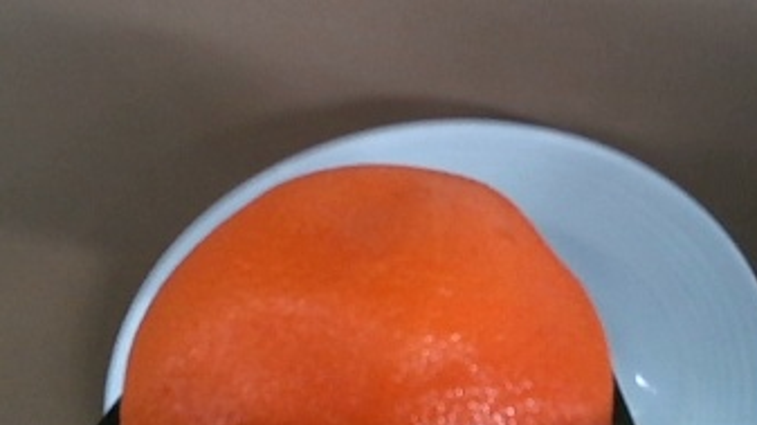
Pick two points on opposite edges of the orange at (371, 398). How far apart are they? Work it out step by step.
Real size: about 6.6 cm
Edge pixels: (122, 398), (612, 398)
Size in pixels = 612 - 122 = 490 px
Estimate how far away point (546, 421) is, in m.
0.108
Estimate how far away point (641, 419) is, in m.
0.301
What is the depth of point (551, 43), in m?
0.275
